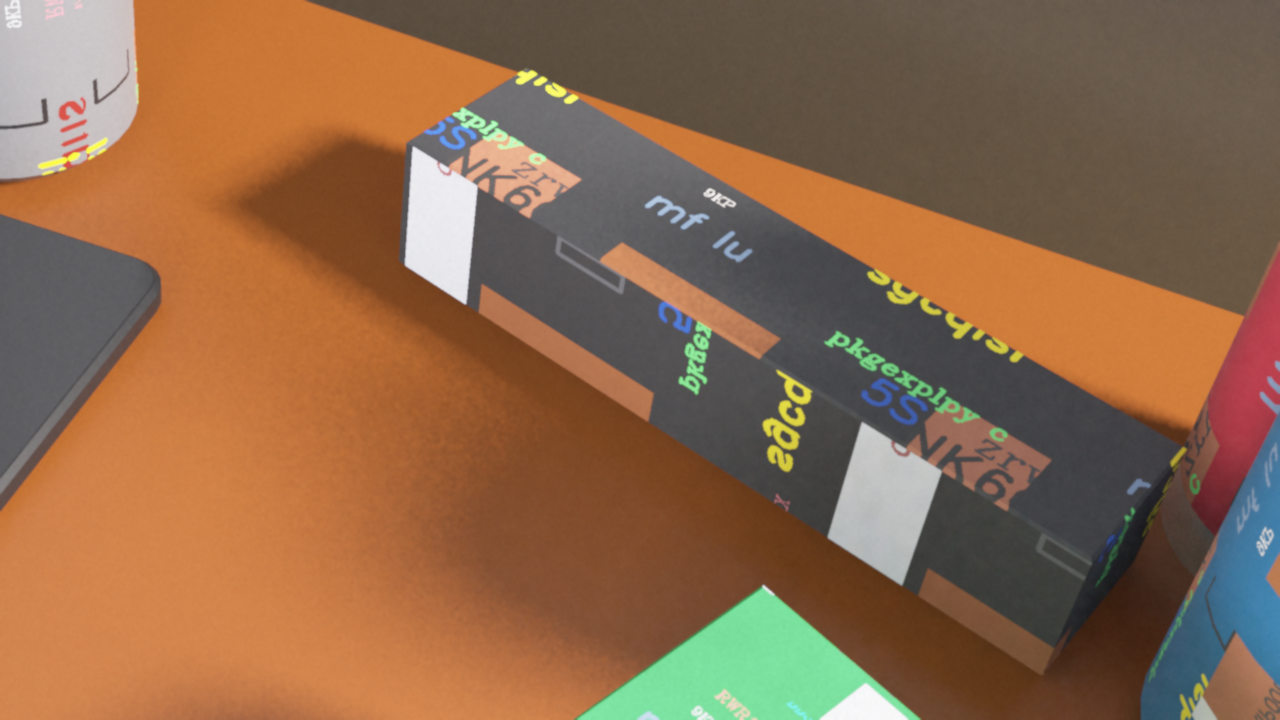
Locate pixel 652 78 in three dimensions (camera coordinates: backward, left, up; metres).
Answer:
(-0.732, -0.005, 0.105)

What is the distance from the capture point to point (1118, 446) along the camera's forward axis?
0.442m

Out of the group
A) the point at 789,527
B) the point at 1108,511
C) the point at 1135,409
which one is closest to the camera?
the point at 1108,511

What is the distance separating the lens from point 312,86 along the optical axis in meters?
0.566

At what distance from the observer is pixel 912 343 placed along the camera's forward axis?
45.8cm

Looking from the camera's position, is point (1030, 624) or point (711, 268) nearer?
point (1030, 624)

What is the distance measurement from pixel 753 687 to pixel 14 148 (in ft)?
0.895

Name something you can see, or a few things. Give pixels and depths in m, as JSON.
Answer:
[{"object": "box", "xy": [788, 363], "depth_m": 0.448}]

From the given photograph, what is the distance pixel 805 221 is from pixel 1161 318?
10.1 centimetres

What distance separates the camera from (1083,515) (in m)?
0.425

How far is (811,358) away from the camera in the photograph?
1.476ft

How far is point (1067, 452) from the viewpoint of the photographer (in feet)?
1.439

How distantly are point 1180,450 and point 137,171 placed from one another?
28.0 centimetres

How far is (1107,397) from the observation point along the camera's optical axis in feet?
1.689

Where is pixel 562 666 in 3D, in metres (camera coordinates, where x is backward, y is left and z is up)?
(-0.428, 0.017, -0.067)

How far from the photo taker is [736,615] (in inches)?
13.44
